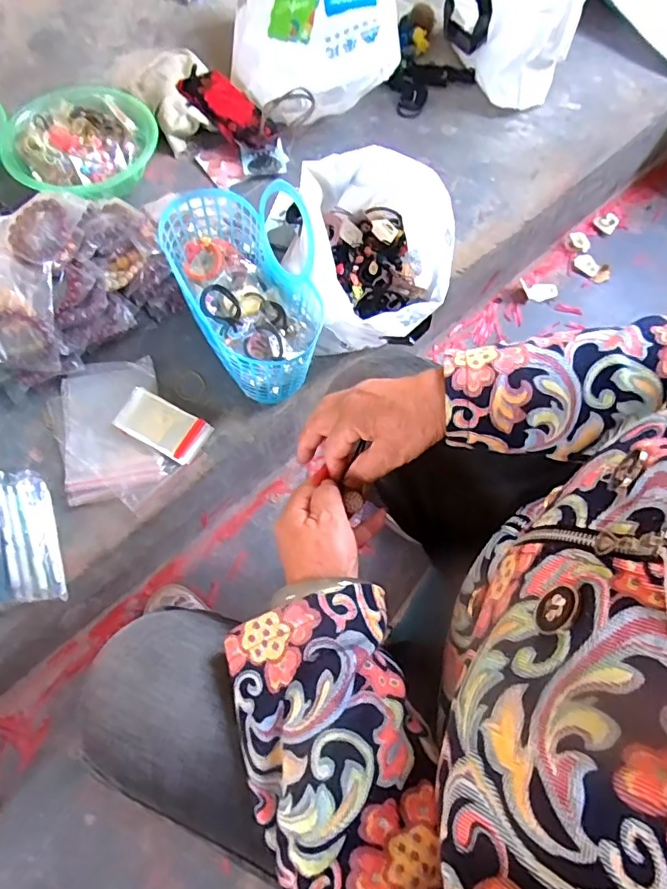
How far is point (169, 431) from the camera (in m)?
0.71
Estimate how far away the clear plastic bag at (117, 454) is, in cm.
70.1
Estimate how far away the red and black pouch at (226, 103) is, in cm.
93.1
